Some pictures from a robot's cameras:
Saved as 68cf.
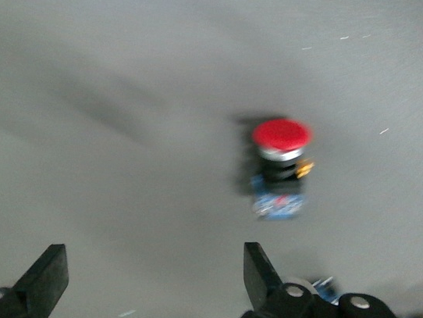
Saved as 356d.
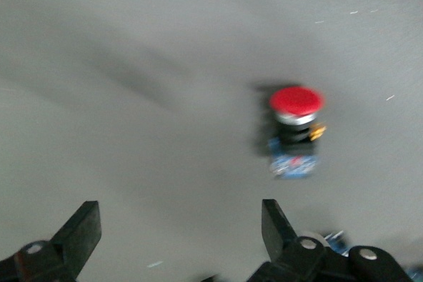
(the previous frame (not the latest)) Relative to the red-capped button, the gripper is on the left.
